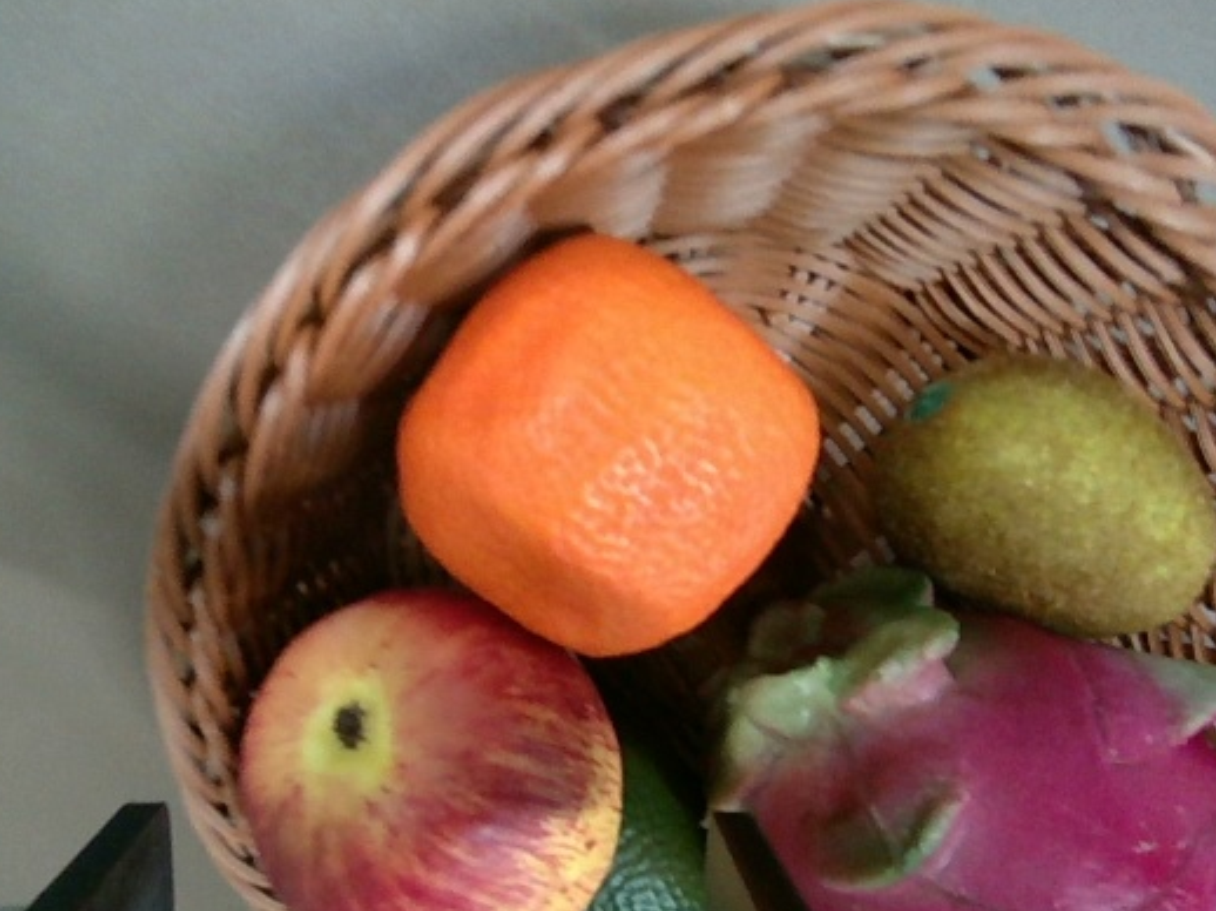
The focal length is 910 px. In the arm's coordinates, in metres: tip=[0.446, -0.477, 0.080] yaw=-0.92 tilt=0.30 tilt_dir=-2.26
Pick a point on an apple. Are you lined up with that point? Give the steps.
Apple: pixel (430, 757)
Where the gripper would land: (441, 863)
Error right in the image ≈ 0.000 m
Error up in the image ≈ 0.028 m
Image right, in the arm's axes = (cos(yaw), sin(yaw)) = (cos(-0.92), sin(-0.92)) = (0.606, -0.796)
Image up, in the arm's axes = (-sin(yaw), cos(yaw)) = (0.796, 0.606)
Move = error right * image right + error up * image up = 0.000 * (0.606, -0.796) + 0.028 * (0.796, 0.606) = (0.022, 0.017) m
Target = tip + move = (0.446, -0.477) + (0.022, 0.017) = (0.468, -0.460) m
Distance to move = sqrt(0.022^2 + 0.017^2) = 0.028 m
Lined up (within 0.02 m)? 0.028 >= 0.02, so no
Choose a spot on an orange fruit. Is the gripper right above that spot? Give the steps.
Orange fruit: pixel (609, 440)
Where the gripper would land: (441, 863)
Error right in the image ≈ 0.030 m
Error up in the image ≈ 0.076 m
Image right, in the arm's axes = (cos(yaw), sin(yaw)) = (cos(-0.92), sin(-0.92)) = (0.606, -0.796)
Image up, in the arm's axes = (-sin(yaw), cos(yaw)) = (0.796, 0.606)
Move = error right * image right + error up * image up = 0.030 * (0.606, -0.796) + 0.076 * (0.796, 0.606) = (0.079, 0.022) m
Target = tip + move = (0.446, -0.477) + (0.079, 0.022) = (0.525, -0.455) m
Distance to move = sqrt(0.079^2 + 0.022^2) = 0.082 m
Lined up (within 0.02 m)? 0.082 >= 0.02, so no
